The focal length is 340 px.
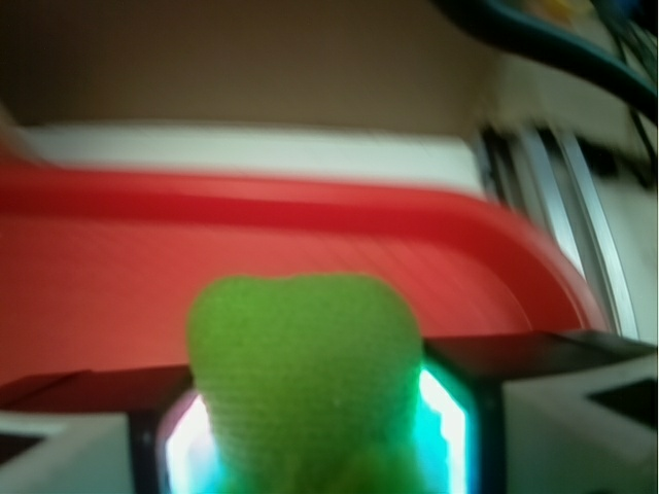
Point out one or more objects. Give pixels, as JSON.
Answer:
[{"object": "green animal", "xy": [306, 369]}]

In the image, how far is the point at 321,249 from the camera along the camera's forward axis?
132mm

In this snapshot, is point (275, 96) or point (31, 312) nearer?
point (31, 312)

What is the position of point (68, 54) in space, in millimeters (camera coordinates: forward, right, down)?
(127, -100, -81)

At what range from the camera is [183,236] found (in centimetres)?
13.3

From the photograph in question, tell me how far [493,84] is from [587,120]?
2.13 inches

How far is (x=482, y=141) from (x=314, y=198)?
98 millimetres

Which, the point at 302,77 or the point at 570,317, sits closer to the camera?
the point at 570,317

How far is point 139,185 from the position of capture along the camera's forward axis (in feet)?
0.400

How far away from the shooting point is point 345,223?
129mm

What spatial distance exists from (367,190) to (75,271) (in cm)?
11.4

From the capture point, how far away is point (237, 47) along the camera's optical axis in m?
0.128

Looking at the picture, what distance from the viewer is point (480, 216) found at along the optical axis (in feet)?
0.389

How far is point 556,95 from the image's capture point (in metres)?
0.152

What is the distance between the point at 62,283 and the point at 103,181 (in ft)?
0.138

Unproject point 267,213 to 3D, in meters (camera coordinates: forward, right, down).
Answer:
(0.127, -0.017, -0.014)

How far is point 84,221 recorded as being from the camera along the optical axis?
13.3 cm
